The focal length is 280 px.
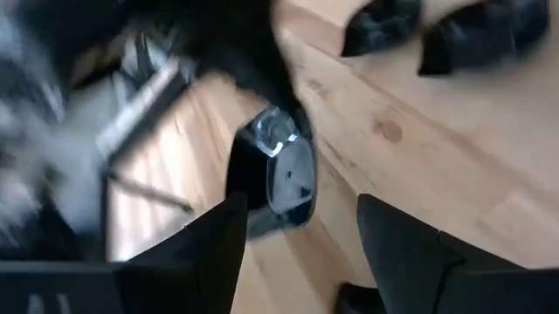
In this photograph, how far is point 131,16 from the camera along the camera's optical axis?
0.12 metres

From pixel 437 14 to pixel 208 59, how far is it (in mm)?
270

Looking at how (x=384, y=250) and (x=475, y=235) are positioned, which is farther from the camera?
(x=475, y=235)

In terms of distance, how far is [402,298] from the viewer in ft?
0.25

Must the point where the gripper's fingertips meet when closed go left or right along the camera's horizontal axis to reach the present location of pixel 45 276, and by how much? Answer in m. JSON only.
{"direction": "left", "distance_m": 0.039}

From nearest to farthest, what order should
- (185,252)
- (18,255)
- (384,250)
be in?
(185,252)
(384,250)
(18,255)

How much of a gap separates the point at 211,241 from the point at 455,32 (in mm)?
305

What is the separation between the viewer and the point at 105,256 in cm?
24.4

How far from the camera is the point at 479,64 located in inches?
9.80

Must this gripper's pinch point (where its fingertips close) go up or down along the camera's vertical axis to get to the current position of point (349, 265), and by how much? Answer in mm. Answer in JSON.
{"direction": "down", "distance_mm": 74}

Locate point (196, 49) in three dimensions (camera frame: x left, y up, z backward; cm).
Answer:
(5.0, 6.5, -16.5)

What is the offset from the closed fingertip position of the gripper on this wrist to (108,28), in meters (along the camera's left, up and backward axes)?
(0.080, 0.072, -0.003)

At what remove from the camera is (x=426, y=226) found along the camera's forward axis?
0.08 metres

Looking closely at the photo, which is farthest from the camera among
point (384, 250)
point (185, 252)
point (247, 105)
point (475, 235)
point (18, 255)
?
point (247, 105)

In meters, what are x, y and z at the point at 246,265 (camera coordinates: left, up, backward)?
(0.038, -0.117, -0.313)

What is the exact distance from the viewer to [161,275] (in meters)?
0.04

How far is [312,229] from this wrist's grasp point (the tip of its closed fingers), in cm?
18.3

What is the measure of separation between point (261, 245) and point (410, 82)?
0.23 meters

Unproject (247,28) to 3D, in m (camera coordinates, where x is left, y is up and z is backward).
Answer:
(0.019, 0.073, -0.156)

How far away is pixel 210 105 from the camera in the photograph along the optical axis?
1.672 ft

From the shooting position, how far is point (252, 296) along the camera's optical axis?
0.29 m

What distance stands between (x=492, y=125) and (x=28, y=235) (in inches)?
16.07

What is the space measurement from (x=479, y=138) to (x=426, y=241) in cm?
20.6

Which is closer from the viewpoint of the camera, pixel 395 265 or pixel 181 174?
pixel 395 265

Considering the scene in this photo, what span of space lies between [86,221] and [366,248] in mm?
284

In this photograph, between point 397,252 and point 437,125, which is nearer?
point 397,252

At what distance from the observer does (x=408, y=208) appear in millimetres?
238
